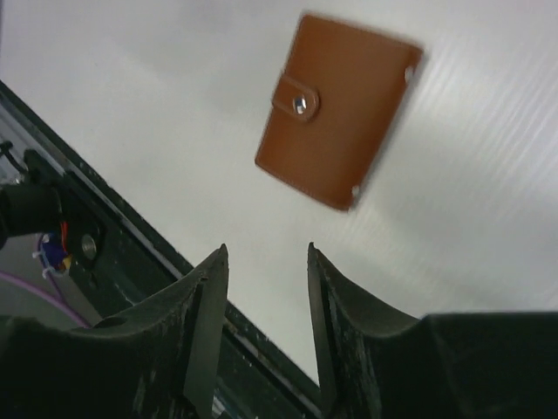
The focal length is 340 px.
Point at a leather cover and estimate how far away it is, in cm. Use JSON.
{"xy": [345, 74], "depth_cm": 20.2}
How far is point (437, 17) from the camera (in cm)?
18.7
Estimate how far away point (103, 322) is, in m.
0.075
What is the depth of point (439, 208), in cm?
19.8
